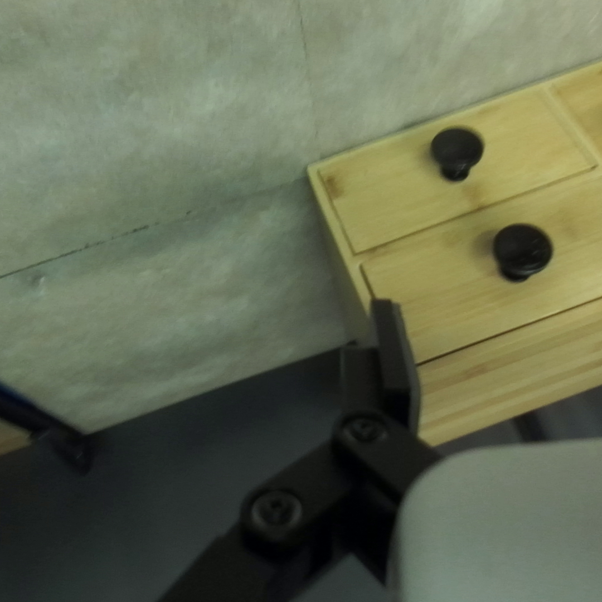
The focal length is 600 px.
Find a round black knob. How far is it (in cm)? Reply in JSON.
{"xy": [455, 142], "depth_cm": 34.8}
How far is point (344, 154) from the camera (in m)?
0.387
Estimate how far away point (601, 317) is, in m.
0.322
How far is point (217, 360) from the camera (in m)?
0.605
